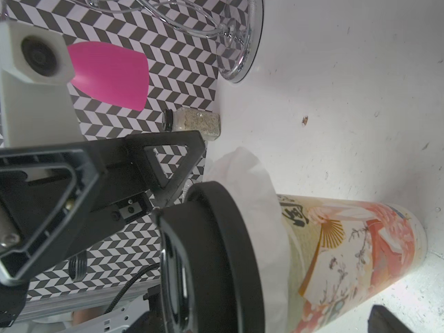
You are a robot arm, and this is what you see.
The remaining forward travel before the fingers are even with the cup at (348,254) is 1 inch.
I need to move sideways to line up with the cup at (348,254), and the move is 2 inches to the right.
